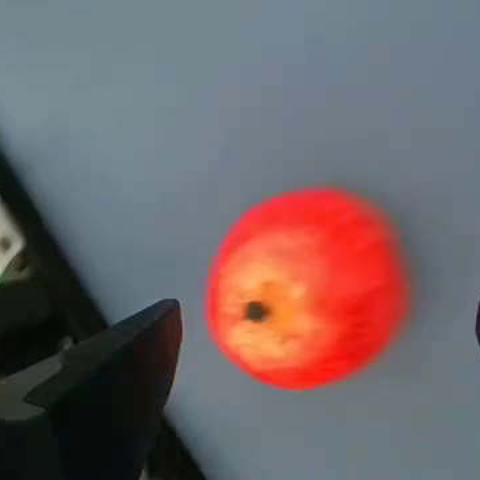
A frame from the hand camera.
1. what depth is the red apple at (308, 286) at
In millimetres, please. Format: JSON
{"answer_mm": 150}
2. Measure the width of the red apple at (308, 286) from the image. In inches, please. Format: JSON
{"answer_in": 3.0}
